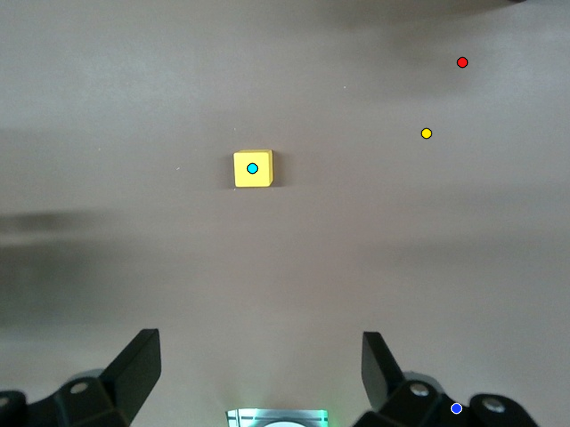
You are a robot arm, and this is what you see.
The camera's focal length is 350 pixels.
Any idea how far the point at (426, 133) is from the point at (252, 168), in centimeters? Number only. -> 26.2
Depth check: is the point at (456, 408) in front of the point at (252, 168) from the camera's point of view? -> Yes.
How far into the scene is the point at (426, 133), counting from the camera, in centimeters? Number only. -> 50.6
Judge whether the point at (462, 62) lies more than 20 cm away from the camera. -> Yes.
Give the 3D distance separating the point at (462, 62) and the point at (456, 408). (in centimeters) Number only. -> 50.2
